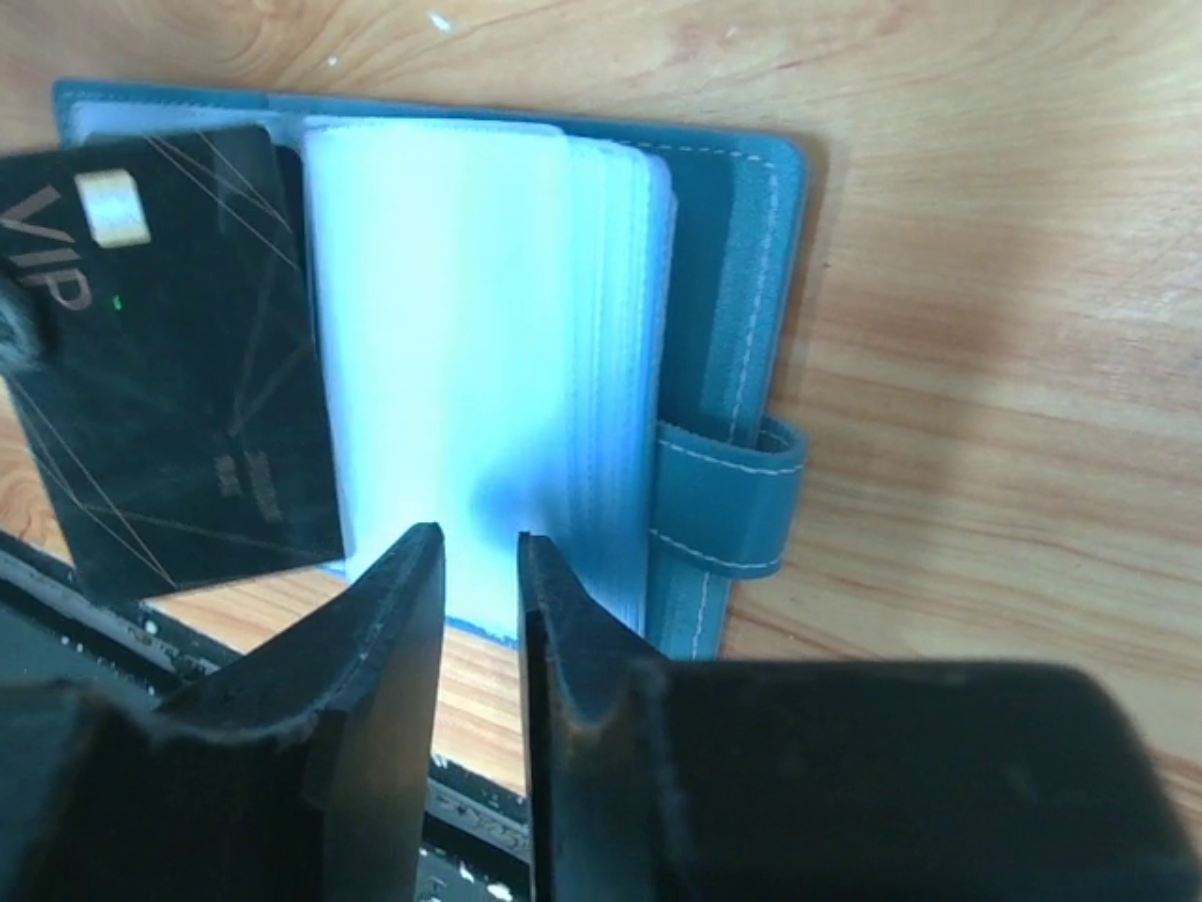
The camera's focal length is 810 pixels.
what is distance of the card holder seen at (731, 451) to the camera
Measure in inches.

4.6

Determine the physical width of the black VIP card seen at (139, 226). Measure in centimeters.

5.3

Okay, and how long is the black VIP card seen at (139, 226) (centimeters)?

8.4

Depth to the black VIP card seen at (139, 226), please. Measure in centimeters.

13.5

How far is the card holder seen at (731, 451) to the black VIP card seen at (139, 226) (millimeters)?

104

